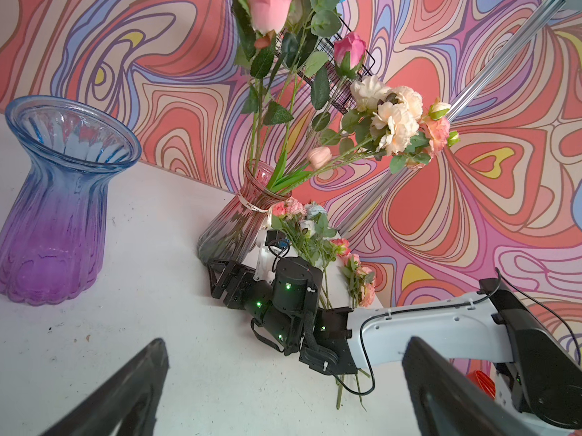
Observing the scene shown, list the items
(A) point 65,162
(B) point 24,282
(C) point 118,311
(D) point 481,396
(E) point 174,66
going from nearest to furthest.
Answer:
(D) point 481,396 → (A) point 65,162 → (B) point 24,282 → (C) point 118,311 → (E) point 174,66

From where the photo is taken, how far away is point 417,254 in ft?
2.825

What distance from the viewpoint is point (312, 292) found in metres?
0.348

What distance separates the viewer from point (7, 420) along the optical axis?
9.09 inches

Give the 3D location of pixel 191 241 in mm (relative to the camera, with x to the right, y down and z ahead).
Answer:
(-213, 48, 521)

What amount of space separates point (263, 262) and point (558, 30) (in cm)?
104.5

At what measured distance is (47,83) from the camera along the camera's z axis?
473mm

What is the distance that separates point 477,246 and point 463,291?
0.132 metres

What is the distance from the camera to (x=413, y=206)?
910 millimetres

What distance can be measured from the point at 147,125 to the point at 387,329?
646 millimetres

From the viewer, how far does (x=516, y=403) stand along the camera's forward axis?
292 mm

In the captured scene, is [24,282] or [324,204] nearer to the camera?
[24,282]

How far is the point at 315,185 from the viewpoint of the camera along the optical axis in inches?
35.86

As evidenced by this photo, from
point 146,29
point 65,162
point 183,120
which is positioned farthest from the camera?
point 183,120

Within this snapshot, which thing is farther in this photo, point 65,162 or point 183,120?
point 183,120

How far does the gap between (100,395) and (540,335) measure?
0.360 meters

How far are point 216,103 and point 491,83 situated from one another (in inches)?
34.77

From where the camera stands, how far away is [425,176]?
35.53 inches

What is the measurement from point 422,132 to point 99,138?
48.0 centimetres

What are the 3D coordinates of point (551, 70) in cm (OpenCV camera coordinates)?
(74.1, -39.3, 70.3)

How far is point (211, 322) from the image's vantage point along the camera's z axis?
42.4cm

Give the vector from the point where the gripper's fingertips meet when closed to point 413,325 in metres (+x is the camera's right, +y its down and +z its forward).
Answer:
(0.158, 0.078, 0.221)

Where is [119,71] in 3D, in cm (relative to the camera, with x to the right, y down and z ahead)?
(-36.3, -29.0, 50.3)

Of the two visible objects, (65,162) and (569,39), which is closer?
(65,162)

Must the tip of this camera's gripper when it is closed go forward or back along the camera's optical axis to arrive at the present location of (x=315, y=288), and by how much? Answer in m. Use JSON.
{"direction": "forward", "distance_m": 0.252}

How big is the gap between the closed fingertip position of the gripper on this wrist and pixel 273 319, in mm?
303

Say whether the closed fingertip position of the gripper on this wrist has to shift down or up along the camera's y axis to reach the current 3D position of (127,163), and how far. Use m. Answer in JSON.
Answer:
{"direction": "up", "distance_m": 0.099}
